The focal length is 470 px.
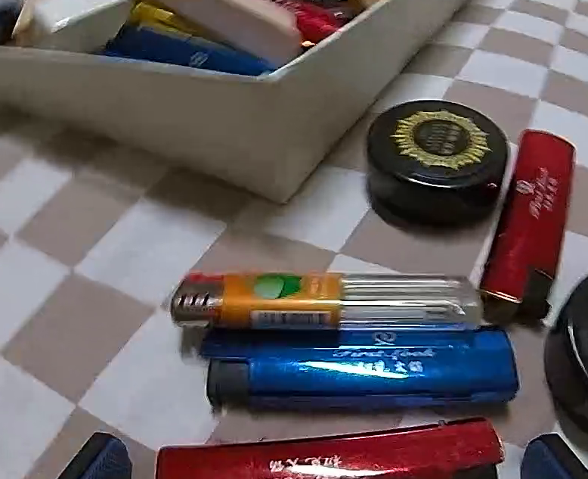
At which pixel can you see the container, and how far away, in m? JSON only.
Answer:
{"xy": [173, 110], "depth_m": 0.149}

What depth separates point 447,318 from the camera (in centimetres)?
11.2

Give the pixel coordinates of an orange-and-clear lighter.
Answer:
(324,300)

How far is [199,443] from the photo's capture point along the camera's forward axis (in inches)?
4.18

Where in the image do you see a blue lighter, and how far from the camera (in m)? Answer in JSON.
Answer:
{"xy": [362, 371], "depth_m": 0.108}

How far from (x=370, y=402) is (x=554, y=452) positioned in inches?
1.80

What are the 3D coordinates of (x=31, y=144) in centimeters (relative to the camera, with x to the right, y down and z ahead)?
(-13.0, -5.0, 20.2)

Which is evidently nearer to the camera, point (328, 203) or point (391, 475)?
point (391, 475)

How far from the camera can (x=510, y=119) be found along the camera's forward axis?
0.176m

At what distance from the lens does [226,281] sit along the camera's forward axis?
0.411ft

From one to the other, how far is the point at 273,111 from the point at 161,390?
3.26 inches

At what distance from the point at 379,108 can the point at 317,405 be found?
0.128 m

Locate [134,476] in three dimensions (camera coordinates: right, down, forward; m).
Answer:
(-0.041, 0.057, 0.101)

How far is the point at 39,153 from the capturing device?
7.72 inches

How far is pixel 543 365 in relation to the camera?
11.1 cm

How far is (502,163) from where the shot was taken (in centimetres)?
13.8

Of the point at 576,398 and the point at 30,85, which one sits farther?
the point at 30,85

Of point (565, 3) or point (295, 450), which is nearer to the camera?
point (295, 450)

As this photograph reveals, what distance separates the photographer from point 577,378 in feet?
0.311

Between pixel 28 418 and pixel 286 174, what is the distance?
11.0 centimetres
